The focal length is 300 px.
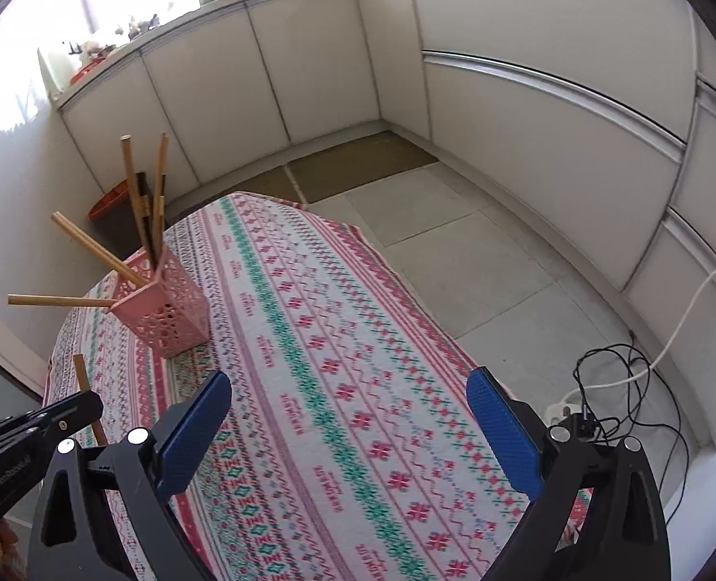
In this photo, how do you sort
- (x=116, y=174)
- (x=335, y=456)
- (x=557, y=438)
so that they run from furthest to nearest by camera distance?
(x=116, y=174), (x=335, y=456), (x=557, y=438)

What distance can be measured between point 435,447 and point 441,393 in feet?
0.144

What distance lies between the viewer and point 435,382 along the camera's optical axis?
0.225 metres

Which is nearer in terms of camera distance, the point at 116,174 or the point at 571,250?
the point at 571,250

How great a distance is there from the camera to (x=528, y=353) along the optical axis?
48.2 cm

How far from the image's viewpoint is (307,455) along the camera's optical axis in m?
0.205

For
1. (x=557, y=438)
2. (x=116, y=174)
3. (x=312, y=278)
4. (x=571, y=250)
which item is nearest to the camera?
(x=557, y=438)

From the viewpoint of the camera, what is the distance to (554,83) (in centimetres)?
35.3

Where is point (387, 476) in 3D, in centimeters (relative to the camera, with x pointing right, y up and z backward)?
(2.2, -13.5, -18.6)

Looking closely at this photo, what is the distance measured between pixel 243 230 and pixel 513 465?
43.9 cm

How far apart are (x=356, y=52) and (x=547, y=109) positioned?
0.830 m

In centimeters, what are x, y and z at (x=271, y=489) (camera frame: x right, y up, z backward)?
(-6.7, -15.7, -18.9)

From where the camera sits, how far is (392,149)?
107.9cm

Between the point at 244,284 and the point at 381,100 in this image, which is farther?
the point at 381,100

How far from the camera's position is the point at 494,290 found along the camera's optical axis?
58.6 centimetres

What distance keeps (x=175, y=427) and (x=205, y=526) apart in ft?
0.659

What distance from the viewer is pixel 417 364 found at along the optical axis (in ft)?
0.781

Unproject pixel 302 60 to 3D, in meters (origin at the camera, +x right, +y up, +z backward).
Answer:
(-0.199, 0.847, -0.843)

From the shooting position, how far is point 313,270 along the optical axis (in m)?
0.333

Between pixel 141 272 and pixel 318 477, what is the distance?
11.07 inches

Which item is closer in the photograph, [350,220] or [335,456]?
[335,456]

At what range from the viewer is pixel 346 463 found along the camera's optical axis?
0.197 m

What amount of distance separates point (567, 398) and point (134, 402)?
0.642 meters
